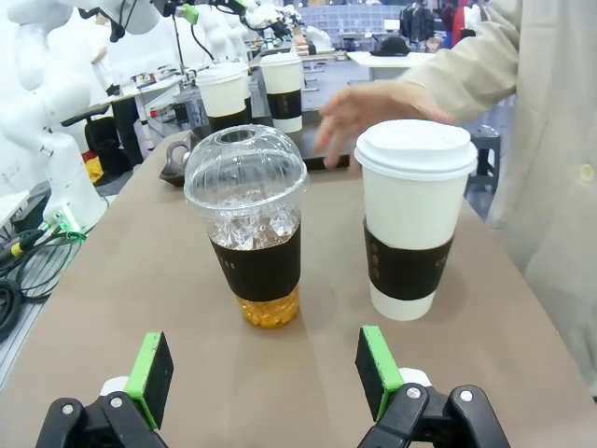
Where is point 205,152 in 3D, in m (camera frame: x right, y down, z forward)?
(-0.061, -0.052, 0.212)

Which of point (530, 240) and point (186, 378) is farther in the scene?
point (530, 240)

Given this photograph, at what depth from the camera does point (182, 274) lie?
38.6cm

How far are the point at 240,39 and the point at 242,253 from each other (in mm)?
2802

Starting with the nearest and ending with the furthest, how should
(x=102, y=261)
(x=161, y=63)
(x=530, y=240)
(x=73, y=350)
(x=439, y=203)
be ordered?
(x=439, y=203) < (x=73, y=350) < (x=530, y=240) < (x=102, y=261) < (x=161, y=63)

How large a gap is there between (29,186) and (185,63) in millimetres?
1882

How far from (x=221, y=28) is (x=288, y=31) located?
0.502 metres

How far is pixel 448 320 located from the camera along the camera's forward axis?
0.952 feet

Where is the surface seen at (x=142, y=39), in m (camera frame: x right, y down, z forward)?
(-1.124, -1.383, 1.960)

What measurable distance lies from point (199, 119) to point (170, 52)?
57.8 cm

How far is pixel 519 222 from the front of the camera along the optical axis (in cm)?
36.8

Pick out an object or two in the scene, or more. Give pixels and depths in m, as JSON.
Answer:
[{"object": "dome cup", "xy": [253, 225], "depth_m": 0.227}, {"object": "white cup", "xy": [412, 219], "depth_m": 0.226}]

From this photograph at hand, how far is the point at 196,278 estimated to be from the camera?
378mm

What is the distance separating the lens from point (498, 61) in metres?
0.342

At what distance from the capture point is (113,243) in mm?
457

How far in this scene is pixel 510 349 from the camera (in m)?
0.250

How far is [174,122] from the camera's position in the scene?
278.5cm

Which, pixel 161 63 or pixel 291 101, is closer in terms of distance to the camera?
pixel 291 101
